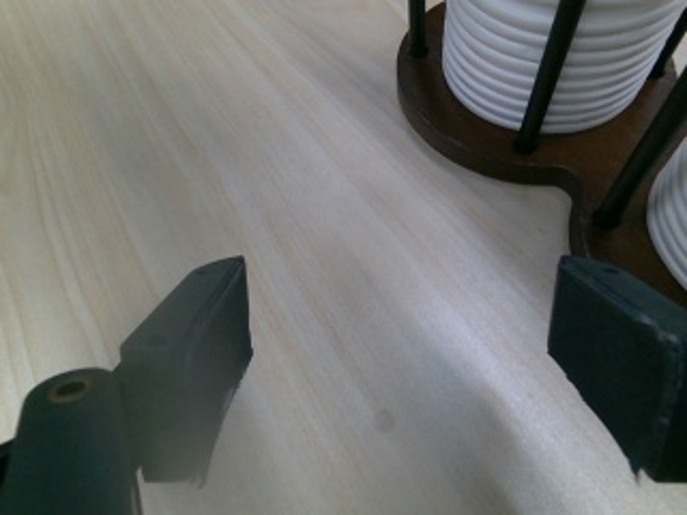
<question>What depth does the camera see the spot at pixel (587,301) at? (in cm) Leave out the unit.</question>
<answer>8.3</answer>
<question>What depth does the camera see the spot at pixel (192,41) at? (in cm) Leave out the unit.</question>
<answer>23.3</answer>
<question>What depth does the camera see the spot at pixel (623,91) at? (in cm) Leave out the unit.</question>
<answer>15.7</answer>
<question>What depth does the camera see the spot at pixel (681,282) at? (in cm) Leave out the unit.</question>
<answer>13.7</answer>
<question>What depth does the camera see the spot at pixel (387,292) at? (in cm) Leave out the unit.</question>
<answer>15.6</answer>
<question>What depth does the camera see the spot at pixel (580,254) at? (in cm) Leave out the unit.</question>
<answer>15.0</answer>
